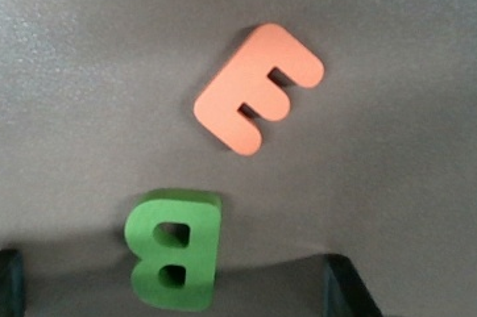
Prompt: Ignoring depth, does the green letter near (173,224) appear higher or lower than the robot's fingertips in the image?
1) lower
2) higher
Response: 2

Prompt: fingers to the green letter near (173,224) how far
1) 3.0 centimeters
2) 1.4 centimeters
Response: 1

